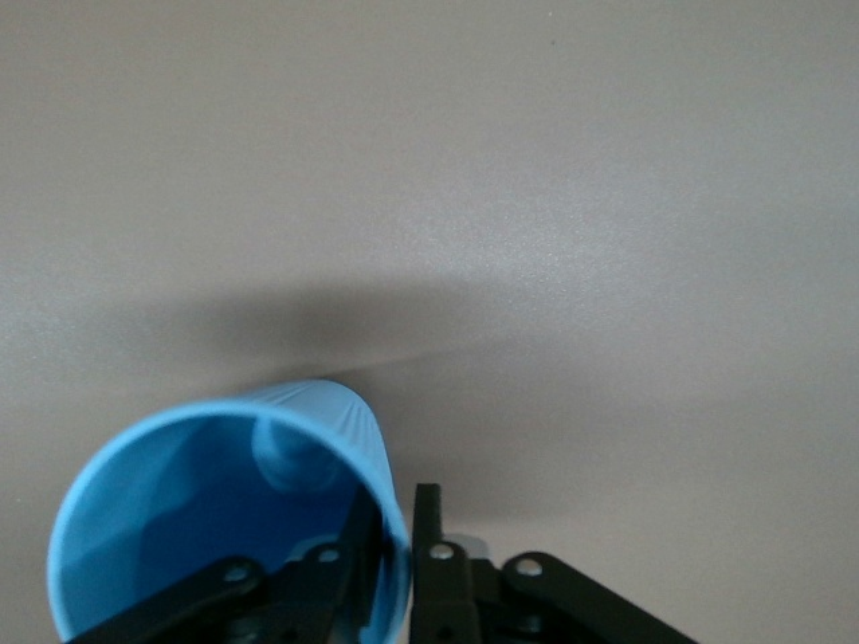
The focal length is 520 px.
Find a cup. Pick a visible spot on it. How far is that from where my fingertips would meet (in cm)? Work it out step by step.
Where the fingertips would meet: at (398, 513), depth ≈ 16.4 cm
Cup: at (255, 475), depth ≈ 21.2 cm
Forward = object depth − fingertip depth = 21.2 − 16.4 = 4.8 cm
Right of the fingertips ≈ -6.2 cm
Down from the fingertips ≈ 0.3 cm
Straight-line distance = √(forward² + right² + down²) = √(4.8² + (-6.2)² + 0.3²) = 7.8 cm
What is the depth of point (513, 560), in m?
0.113
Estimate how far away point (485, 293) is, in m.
0.218
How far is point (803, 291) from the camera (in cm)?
21.8
